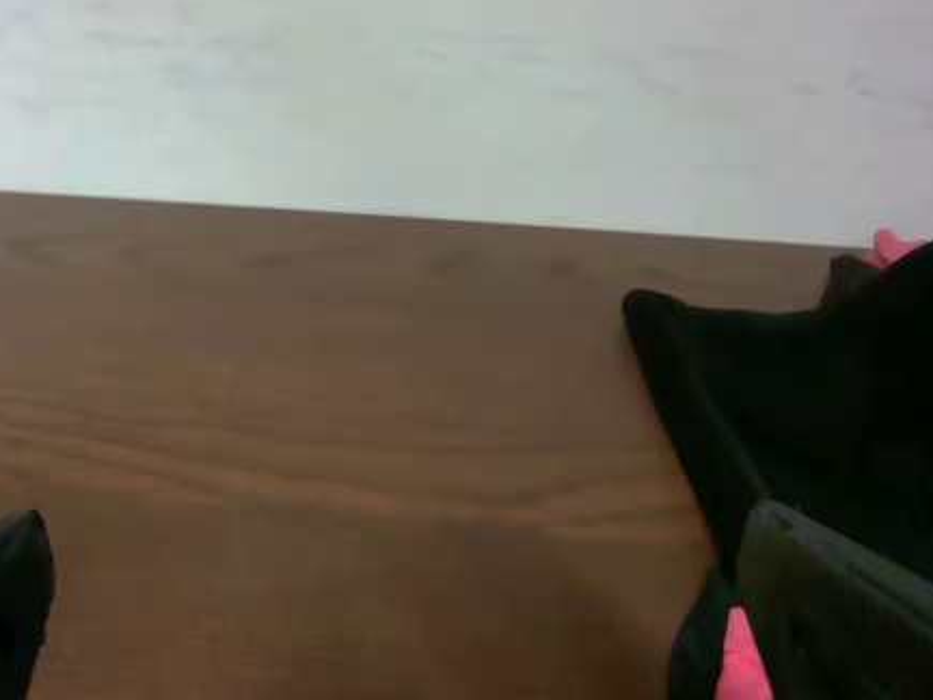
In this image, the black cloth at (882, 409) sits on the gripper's right.
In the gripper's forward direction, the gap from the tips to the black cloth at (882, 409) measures 25 centimeters.
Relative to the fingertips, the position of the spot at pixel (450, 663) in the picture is lower.
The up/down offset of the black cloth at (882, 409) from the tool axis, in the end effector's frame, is 13 centimeters down.
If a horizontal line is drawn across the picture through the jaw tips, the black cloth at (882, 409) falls above it.
